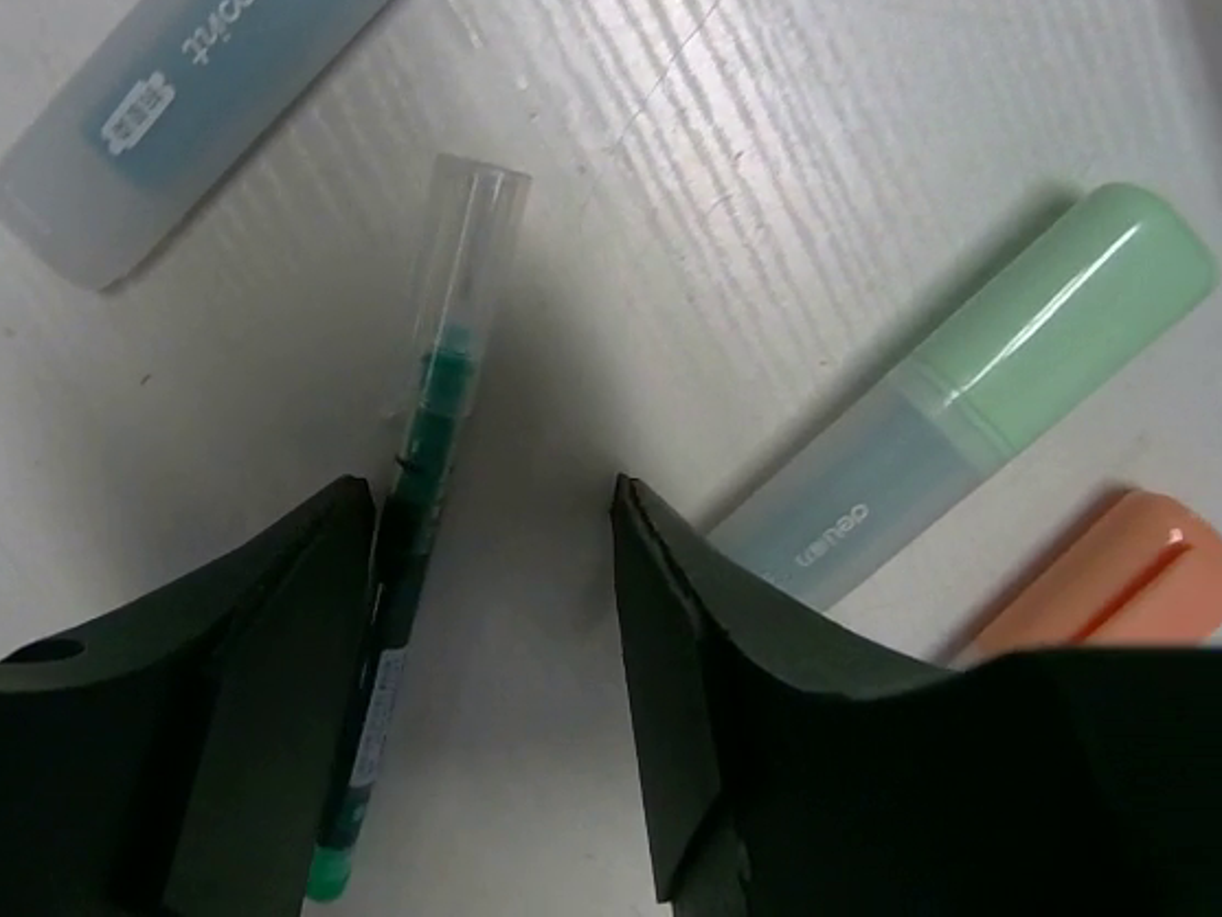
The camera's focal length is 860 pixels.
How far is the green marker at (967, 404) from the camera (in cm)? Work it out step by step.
Actual size: about 2.2 cm
Edge pixels: (919, 348), (1012, 456)
Size in the image = sqrt((1012 - 919)^2 + (456 - 348)^2) = 143 px
Distance = focal length * actual size / size in the image = 860 * 2.2 / 143 = 13.2 cm
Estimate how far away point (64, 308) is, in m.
0.14
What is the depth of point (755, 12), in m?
0.13
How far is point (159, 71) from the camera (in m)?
0.12
